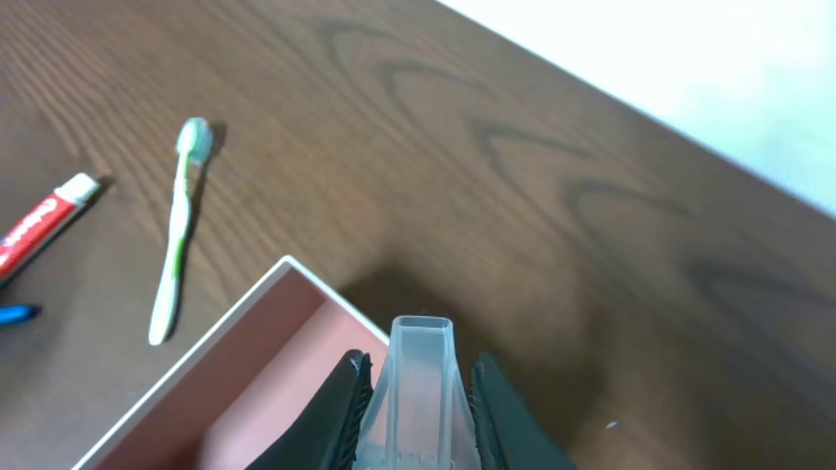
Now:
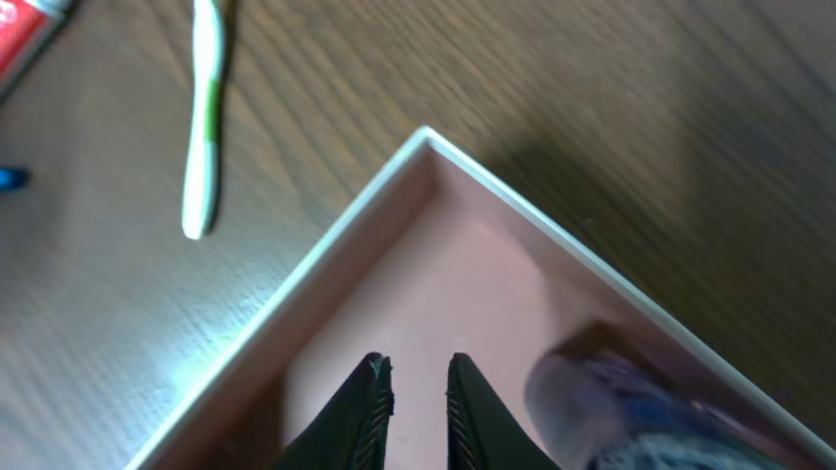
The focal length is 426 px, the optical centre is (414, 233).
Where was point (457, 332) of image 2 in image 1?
hidden
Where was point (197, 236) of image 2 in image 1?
[159, 343]
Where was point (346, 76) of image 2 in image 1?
[268, 232]
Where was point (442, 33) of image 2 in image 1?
[328, 204]
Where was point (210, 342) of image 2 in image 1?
hidden
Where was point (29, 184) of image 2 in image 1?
[38, 317]
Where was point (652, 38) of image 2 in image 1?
[453, 200]
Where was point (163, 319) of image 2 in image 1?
[126, 407]
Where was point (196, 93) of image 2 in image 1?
[169, 248]
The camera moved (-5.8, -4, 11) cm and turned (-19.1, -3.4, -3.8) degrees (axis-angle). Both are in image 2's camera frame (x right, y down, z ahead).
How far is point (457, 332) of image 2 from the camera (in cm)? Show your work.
Match in image 1: hidden, so can't triangulate
Depth by eye: about 20.1 cm
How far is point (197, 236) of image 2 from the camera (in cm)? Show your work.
Match in image 1: (159, 343)
Lens distortion: small
With the camera's turn undone = (159, 343) rotated by (19.1, 3.4, 3.8) degrees = (196, 182)
Parallax in y = 182 - 236 = -54 px
Pixels from centre = 182 - 233 = -51 px
Depth = (focal length * move down - pixels from centre * move ahead) / parallax = (426 * (-4) - (-51) * 11) / (-54) = (-1704 - (-561)) / (-54) = -1143 / (-54) = 21.2 cm
